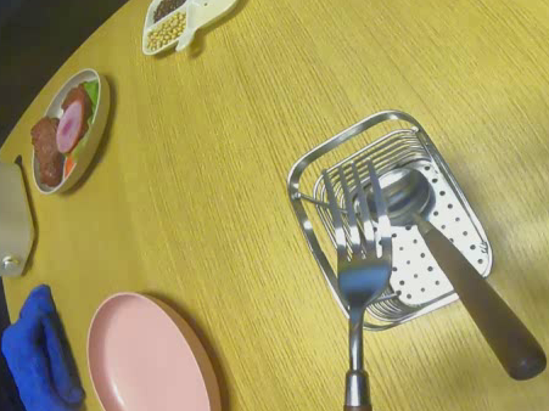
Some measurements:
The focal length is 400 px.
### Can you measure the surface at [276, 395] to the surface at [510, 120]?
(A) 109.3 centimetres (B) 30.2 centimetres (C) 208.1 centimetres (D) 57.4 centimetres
(B)

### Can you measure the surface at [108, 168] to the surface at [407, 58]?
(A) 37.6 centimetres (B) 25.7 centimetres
(A)

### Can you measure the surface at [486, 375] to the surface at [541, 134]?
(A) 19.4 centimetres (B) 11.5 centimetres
(A)

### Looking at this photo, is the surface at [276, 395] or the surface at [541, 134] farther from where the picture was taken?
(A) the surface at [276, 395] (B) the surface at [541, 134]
(A)

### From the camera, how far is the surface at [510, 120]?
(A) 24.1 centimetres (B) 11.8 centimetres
(A)

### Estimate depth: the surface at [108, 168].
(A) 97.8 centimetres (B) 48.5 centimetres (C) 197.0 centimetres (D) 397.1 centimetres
(B)

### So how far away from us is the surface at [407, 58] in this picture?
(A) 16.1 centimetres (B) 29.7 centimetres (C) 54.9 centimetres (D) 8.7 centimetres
(B)

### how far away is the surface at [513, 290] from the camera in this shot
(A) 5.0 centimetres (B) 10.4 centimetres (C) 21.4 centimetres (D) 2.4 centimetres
(C)

